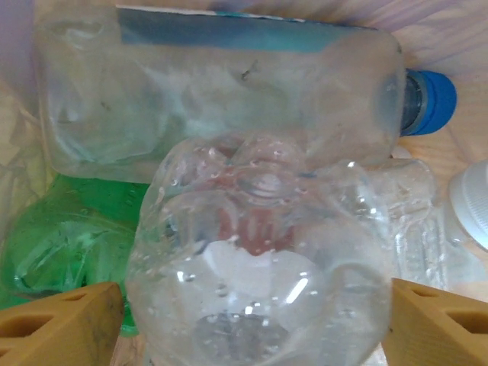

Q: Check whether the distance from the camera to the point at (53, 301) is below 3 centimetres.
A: No.
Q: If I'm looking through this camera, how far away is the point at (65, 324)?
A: 6.7 centimetres.
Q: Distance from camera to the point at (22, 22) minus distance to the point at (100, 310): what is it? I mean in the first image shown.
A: 14.0 centimetres.
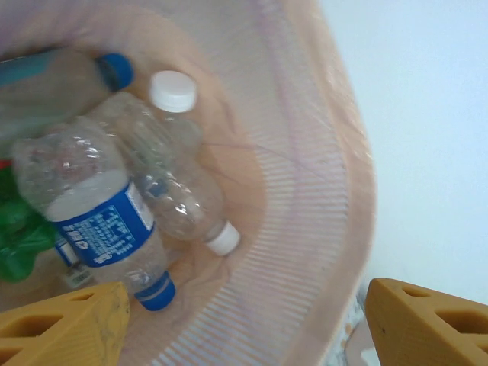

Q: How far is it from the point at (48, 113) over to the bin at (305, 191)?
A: 20.8 centimetres.
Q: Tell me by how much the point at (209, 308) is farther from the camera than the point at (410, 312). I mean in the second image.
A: 16.7 centimetres.
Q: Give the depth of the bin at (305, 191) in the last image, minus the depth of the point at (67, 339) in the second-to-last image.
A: 20.3 centimetres.
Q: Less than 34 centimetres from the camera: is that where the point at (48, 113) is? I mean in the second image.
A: Yes.
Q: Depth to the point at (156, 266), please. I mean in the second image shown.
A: 21.7 centimetres.
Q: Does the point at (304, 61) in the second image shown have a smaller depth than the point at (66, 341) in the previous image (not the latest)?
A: No.
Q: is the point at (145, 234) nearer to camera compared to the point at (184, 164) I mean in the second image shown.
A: Yes.
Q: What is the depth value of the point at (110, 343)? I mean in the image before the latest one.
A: 8.8 centimetres.
